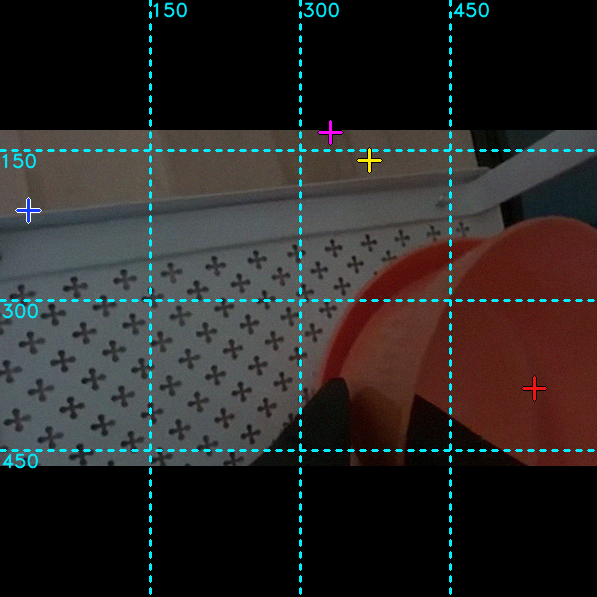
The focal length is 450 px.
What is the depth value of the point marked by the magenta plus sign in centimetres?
about 19.1cm
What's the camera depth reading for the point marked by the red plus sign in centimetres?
about 14.0cm
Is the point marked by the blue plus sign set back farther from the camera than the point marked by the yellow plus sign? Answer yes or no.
no
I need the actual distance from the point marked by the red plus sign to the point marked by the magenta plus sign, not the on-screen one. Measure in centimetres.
about 13.0cm
